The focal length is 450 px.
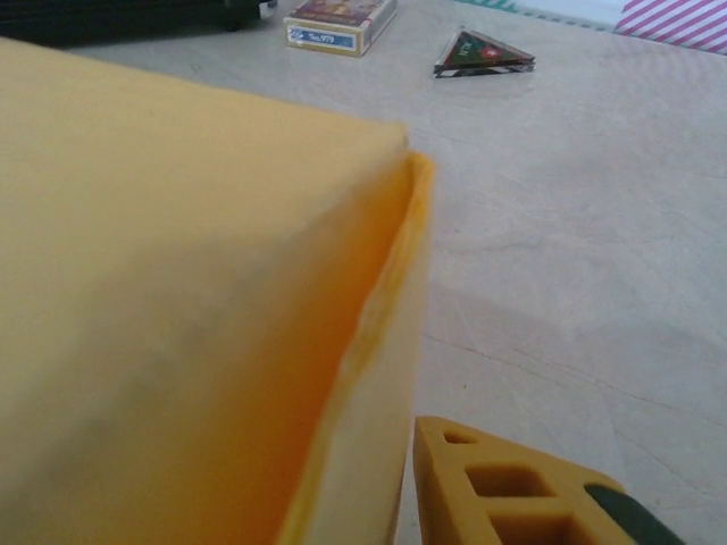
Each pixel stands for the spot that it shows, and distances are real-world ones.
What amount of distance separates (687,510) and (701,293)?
3.56 inches

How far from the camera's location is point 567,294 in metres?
0.179

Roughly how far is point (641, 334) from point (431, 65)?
22.6 centimetres

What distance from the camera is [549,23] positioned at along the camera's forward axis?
0.354 meters

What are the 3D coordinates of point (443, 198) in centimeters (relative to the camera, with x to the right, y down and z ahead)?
(4.1, -3.7, 21.7)

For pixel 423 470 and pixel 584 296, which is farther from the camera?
pixel 584 296

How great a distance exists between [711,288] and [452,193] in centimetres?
11.5

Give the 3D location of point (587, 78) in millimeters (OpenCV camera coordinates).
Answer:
(153, -130, 295)

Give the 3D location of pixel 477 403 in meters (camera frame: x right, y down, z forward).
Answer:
(0.040, 0.043, 0.149)

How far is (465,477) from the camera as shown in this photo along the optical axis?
0.066 metres

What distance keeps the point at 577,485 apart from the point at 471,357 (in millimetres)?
99

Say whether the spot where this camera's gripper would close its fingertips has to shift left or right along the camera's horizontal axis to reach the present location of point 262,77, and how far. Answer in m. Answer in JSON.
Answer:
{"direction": "left", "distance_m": 0.065}

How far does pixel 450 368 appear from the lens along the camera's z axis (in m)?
0.158

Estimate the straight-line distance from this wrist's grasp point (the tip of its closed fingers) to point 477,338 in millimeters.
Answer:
85

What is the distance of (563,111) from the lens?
0.880 feet

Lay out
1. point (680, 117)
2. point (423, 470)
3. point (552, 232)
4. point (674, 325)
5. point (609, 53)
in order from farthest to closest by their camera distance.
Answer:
point (609, 53)
point (680, 117)
point (552, 232)
point (674, 325)
point (423, 470)

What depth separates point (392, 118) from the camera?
26.3 cm

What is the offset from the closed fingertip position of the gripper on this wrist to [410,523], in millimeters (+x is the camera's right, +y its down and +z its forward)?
(13, 36, 33)

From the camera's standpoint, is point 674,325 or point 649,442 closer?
point 649,442

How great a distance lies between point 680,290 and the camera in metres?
0.180

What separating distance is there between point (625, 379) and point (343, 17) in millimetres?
290

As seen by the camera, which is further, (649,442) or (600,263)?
(600,263)

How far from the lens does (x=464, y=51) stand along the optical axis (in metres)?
0.301

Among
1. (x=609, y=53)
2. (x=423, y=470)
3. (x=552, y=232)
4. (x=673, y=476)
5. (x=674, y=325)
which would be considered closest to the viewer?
(x=423, y=470)

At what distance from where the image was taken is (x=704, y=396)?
0.150 m

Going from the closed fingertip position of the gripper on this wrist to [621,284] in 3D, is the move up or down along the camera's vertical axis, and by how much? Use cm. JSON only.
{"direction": "up", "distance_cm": 3.1}
